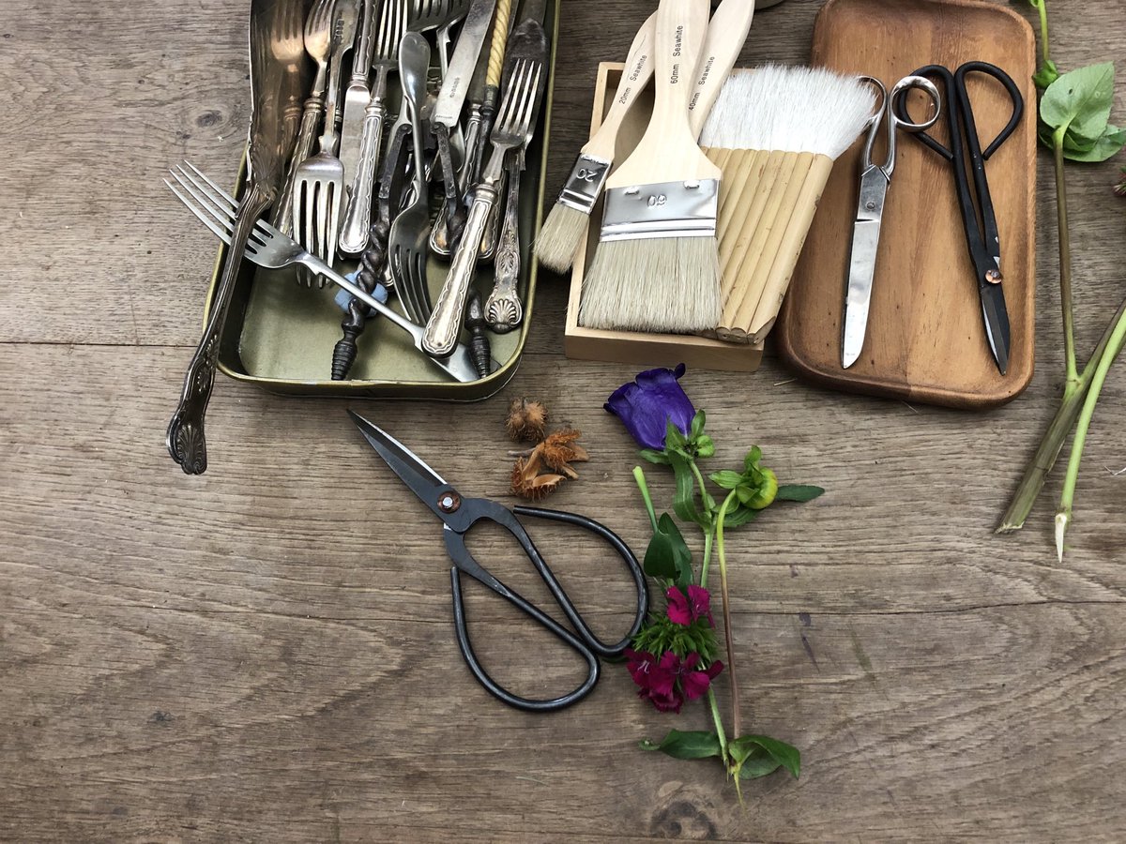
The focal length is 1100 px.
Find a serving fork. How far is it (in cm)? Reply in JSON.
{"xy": [291, 254], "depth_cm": 60.3}
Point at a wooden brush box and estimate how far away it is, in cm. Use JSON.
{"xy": [626, 339], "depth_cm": 58.9}
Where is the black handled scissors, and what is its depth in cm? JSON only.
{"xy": [966, 197], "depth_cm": 62.8}
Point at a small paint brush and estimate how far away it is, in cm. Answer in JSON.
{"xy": [773, 178], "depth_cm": 60.1}
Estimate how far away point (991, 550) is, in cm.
57.8
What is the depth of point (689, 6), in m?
0.623
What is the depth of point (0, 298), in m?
0.663
